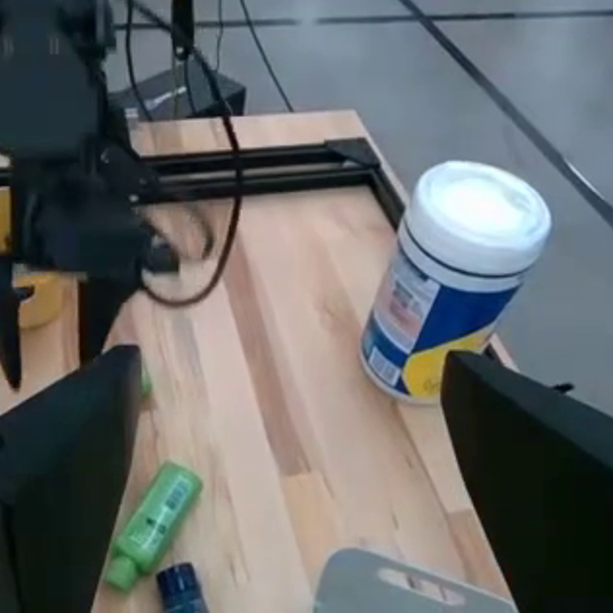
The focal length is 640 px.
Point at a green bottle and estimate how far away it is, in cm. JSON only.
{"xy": [140, 546], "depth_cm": 47.2}
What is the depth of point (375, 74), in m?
3.028
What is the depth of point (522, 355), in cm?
189.8
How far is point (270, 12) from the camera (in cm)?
343.0
